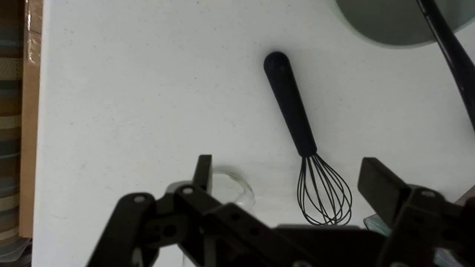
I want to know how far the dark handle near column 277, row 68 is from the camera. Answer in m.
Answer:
0.249
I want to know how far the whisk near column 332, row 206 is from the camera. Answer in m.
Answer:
0.406
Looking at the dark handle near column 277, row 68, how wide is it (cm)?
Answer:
2.3
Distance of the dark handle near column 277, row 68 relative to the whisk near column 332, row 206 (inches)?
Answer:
9.9
